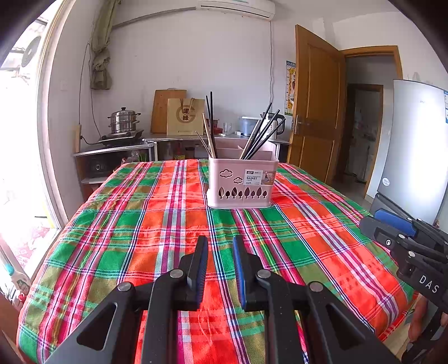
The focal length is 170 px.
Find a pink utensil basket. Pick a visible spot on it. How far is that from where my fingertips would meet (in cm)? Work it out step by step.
Where the fingertips would meet: pixel (221, 240), depth ≈ 13.1 cm
Pink utensil basket: pixel (238, 183), depth ≈ 35.6 cm
Forward = object depth − fingertip depth = 35.6 − 13.1 = 22.5 cm
Right of the fingertips ≈ 3.5 cm
Down from the fingertips ≈ -6.0 cm
Total distance = √(forward² + right² + down²) = √(22.5² + 3.5² + (-6.0)²) = 23.5 cm
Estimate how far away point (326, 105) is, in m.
1.32
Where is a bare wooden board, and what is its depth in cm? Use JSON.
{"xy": [162, 95], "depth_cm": 136.1}
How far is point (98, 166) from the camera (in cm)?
120.4
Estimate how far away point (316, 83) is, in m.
1.18
